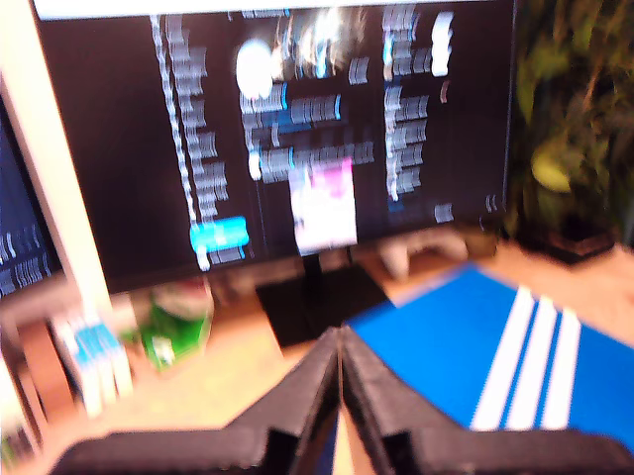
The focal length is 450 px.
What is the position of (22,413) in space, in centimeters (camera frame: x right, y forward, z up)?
(-30.0, 44.1, -16.4)

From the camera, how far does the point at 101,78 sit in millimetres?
439

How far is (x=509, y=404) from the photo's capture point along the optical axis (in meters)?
0.358

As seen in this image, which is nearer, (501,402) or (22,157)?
(501,402)

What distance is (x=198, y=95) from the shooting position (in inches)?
18.65

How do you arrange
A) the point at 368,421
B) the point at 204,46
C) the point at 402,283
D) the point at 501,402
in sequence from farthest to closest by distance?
the point at 402,283 > the point at 204,46 > the point at 501,402 > the point at 368,421

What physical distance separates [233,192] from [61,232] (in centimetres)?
20.0

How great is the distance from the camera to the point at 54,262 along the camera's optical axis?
52.5 cm

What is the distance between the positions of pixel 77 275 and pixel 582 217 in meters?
0.797

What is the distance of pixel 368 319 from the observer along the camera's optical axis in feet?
1.515

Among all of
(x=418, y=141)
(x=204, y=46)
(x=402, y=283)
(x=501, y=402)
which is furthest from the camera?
(x=402, y=283)

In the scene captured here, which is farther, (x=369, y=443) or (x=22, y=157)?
(x=22, y=157)

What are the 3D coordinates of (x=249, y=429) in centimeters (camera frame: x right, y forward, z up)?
(-1.0, 5.9, -2.4)

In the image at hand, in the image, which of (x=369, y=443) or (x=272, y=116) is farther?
(x=272, y=116)

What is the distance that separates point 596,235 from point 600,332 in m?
0.403

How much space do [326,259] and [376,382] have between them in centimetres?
69.5

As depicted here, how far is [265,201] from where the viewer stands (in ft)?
1.757

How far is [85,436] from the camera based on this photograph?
1.563 feet

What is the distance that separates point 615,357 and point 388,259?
0.388 metres

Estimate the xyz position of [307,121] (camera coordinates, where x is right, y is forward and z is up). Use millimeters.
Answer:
(-24, 522, 147)

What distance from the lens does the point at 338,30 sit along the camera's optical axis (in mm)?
502

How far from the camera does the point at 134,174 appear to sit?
1.564 feet

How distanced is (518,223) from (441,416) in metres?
0.792
